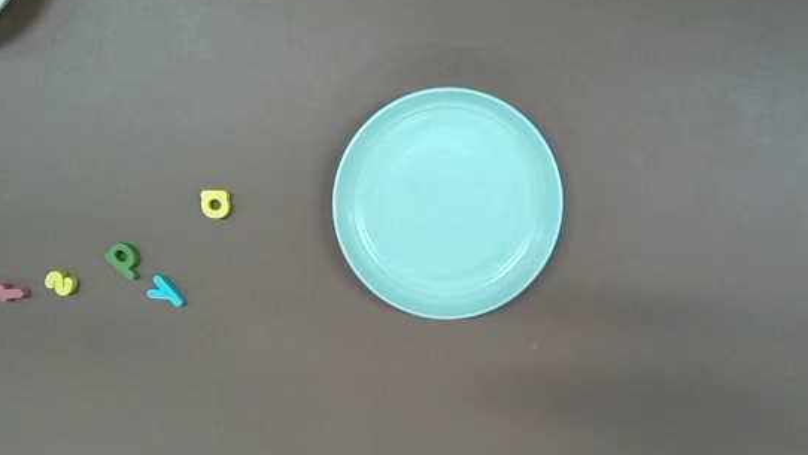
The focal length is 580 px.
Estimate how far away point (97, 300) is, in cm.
54.5
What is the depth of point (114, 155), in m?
0.513
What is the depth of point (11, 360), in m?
0.560
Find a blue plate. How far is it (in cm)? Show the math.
Position in the image: (447, 185)
Edge pixels: (447, 88), (447, 318)
Size in pixels = 318 - 88 = 230 px
Physical size ~ 19.9 cm
Distance from the camera = focal length * physical size / size in pixels = 580 * 19.9 / 230 = 50.2 cm
